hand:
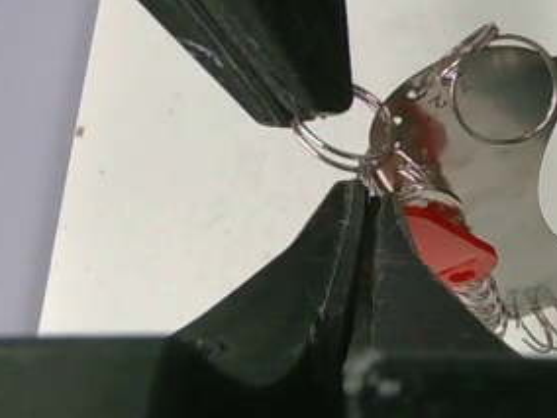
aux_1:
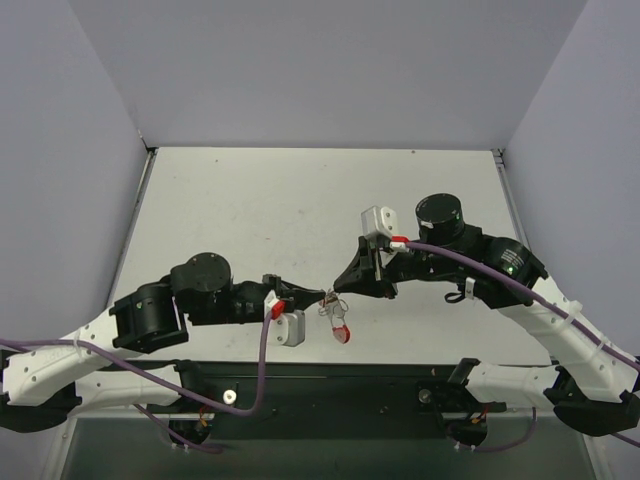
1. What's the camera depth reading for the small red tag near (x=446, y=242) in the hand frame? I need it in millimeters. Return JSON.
{"estimate_mm": 173}
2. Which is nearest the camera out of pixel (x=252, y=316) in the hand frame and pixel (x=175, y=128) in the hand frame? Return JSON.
{"estimate": "pixel (x=252, y=316) in the hand frame"}
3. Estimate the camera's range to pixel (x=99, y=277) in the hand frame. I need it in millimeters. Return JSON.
{"estimate_mm": 821}
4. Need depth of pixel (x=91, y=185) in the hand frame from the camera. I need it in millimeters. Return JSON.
{"estimate_mm": 876}
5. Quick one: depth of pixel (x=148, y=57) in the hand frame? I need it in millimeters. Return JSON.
{"estimate_mm": 873}
